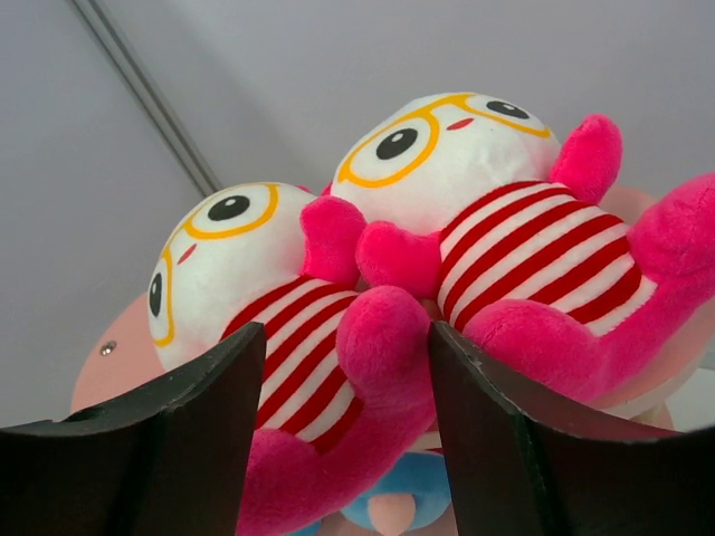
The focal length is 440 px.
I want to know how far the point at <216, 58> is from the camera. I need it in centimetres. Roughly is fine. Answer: 56
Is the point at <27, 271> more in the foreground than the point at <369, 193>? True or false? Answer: False.
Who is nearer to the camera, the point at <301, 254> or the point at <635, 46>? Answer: point at <301, 254>
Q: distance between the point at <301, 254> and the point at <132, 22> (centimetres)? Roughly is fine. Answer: 57
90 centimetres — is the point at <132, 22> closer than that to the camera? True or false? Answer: True.
